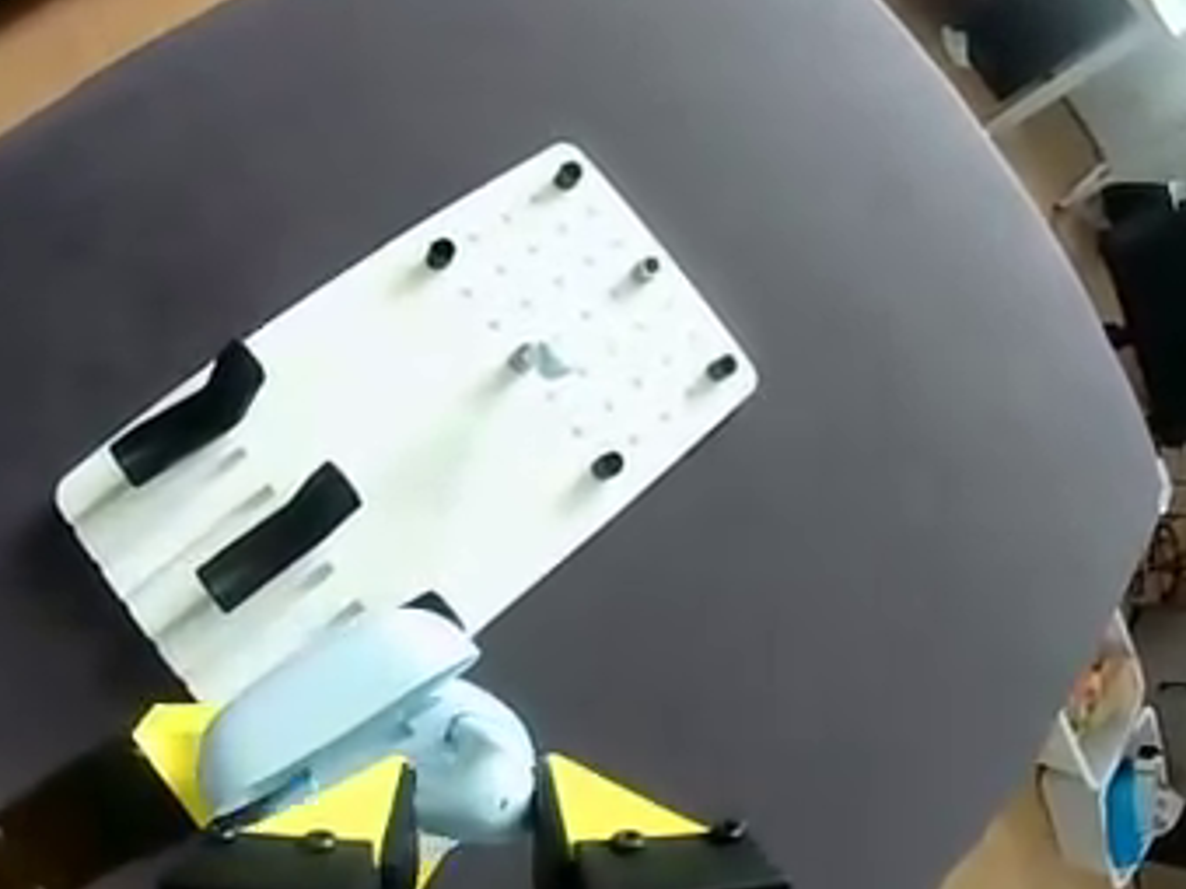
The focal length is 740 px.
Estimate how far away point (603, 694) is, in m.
0.325
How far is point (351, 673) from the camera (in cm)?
10.2
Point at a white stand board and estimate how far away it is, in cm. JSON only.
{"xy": [498, 393], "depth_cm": 32.2}
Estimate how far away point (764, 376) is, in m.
0.364
